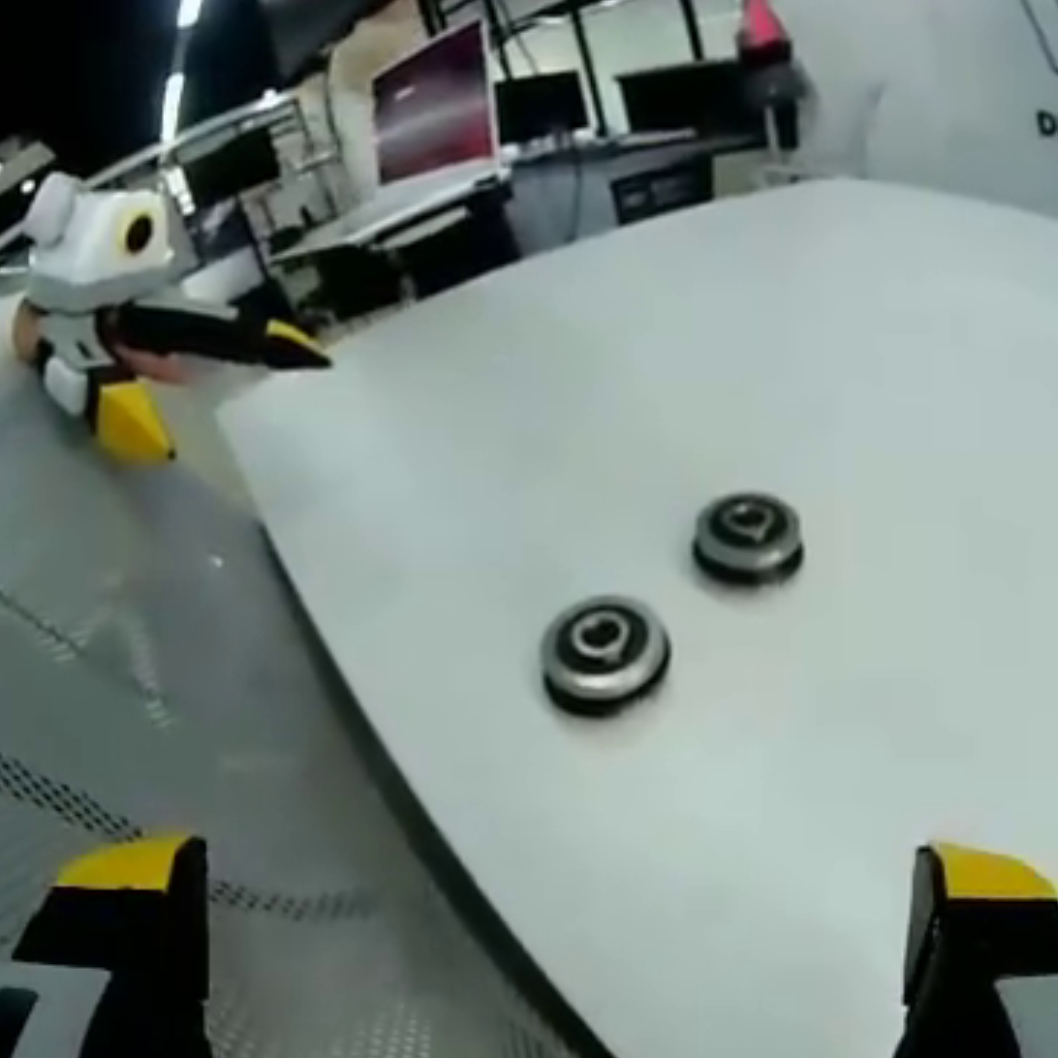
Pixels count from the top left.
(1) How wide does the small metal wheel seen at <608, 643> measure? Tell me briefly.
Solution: It's about 4.3 cm across.
